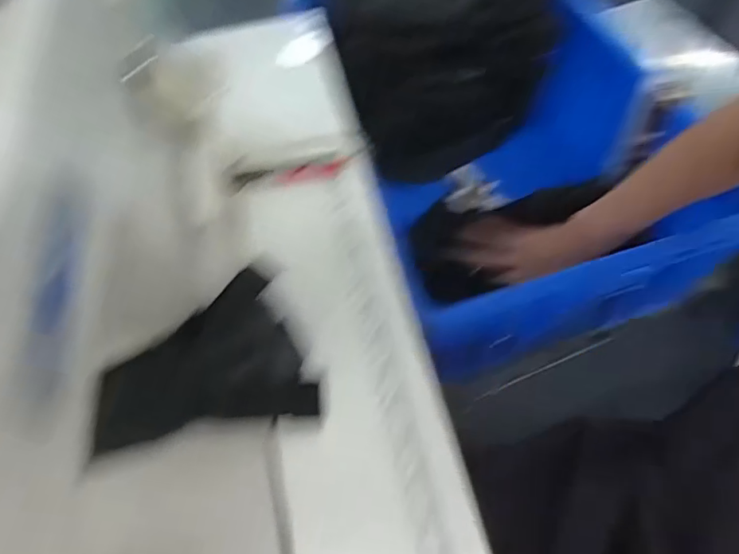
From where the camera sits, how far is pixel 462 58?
645 millimetres

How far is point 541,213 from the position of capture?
631mm

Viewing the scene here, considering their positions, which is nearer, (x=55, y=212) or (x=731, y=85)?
(x=55, y=212)

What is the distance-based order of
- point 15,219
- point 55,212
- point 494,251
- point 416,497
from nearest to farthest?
1. point 15,219
2. point 55,212
3. point 416,497
4. point 494,251

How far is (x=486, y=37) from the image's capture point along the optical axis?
630mm

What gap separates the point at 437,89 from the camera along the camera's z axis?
0.684 m

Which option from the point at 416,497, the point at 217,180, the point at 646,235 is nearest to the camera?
the point at 416,497

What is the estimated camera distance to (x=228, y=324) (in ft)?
1.265

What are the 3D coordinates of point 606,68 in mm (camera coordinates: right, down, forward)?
(320, -282, 711)

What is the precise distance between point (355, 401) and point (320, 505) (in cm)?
6.7

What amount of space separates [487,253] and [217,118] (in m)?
0.328

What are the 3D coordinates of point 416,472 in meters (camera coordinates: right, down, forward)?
(0.030, 0.122, 0.330)

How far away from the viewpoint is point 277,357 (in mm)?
367

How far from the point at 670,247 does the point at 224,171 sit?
405 mm

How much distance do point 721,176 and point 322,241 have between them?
1.136 ft

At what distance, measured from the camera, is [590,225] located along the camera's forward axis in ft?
1.762

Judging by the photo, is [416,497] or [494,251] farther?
[494,251]

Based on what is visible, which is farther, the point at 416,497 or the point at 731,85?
the point at 731,85

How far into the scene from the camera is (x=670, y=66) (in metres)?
1.072

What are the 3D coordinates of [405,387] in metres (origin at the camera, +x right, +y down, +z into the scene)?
(0.025, 0.075, 0.357)

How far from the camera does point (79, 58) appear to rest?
0.289 m

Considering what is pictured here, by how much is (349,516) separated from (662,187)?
0.396 m

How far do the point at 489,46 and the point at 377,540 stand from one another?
56.4 centimetres
